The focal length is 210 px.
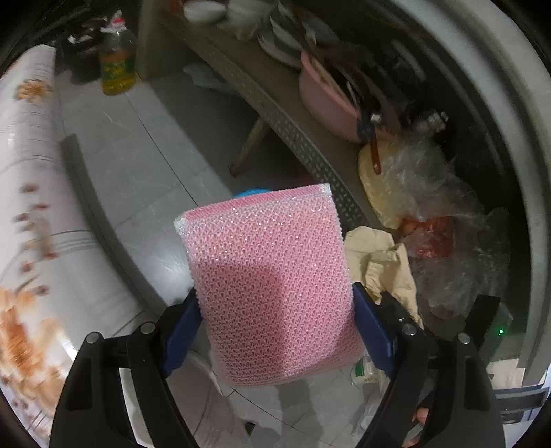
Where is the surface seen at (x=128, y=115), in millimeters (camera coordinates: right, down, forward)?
(-538, -428, 548)

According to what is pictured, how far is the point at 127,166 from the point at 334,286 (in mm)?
689

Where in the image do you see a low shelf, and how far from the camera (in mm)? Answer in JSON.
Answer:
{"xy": [286, 120], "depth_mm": 368}

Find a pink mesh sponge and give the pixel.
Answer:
[272,282]

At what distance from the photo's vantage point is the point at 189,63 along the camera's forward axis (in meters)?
0.666

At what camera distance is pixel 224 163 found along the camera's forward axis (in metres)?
0.672

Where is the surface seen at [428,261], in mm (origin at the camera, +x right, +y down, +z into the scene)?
(287, 55, 319)

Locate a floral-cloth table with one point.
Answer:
(31, 221)

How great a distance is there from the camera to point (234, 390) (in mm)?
505

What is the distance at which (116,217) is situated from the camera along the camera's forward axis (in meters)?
0.482

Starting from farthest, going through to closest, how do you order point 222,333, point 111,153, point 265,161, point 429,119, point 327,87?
1. point 265,161
2. point 111,153
3. point 429,119
4. point 327,87
5. point 222,333

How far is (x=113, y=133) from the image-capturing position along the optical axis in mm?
513

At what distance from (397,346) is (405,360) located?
0.038ft

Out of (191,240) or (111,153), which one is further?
(111,153)

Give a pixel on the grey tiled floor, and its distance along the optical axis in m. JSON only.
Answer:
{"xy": [138, 165], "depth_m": 0.540}

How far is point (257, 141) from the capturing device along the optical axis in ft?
1.651

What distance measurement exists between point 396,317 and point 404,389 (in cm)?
3.9

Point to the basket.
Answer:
(253, 191)

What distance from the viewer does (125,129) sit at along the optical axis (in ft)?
1.759

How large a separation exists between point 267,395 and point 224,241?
2.263 feet

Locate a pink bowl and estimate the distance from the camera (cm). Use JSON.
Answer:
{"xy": [326, 100], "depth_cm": 31.2}

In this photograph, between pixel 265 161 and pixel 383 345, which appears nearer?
pixel 383 345

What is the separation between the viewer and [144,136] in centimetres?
56.6
